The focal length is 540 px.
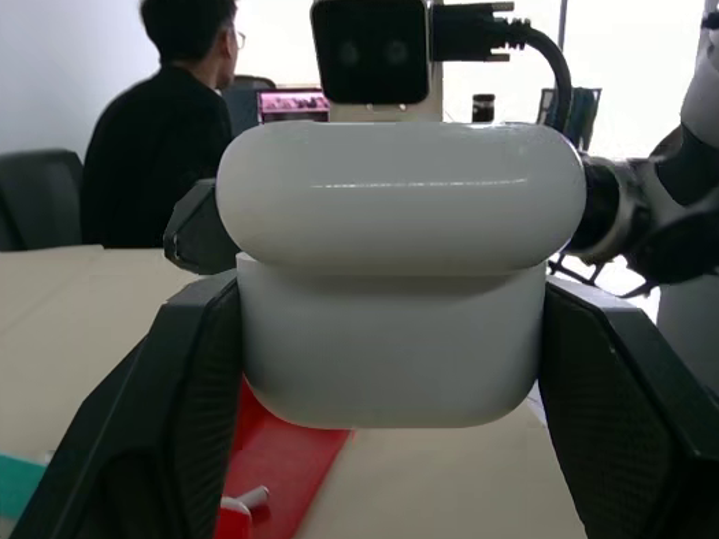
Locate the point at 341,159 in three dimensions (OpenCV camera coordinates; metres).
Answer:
(-0.003, -0.016, 0.077)

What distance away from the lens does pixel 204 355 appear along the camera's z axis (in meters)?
0.07

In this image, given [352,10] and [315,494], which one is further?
[315,494]

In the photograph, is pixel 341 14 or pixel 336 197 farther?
pixel 341 14

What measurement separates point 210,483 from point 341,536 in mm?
235

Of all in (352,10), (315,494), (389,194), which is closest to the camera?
(389,194)

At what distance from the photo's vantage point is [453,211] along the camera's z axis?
0.244 ft

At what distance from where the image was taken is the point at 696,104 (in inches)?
11.86

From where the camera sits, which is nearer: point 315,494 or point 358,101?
point 358,101

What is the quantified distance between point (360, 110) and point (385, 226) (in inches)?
5.07

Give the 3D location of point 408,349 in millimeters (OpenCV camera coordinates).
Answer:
(8, 13, 87)

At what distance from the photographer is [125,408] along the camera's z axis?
6.2 cm

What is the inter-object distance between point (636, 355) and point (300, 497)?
0.27 meters

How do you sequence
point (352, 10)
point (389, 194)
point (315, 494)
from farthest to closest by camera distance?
point (315, 494), point (352, 10), point (389, 194)

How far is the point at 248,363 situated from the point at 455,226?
0.04m

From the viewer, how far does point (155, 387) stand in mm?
64

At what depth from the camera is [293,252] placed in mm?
78

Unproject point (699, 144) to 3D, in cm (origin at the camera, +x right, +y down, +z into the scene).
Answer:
(19.0, -7.0, 30.0)

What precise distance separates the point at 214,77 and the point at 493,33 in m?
1.02

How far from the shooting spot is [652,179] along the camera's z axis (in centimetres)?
32.0

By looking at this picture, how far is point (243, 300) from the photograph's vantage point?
8.8 cm

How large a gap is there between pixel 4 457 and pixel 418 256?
0.30m

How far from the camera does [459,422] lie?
0.09m
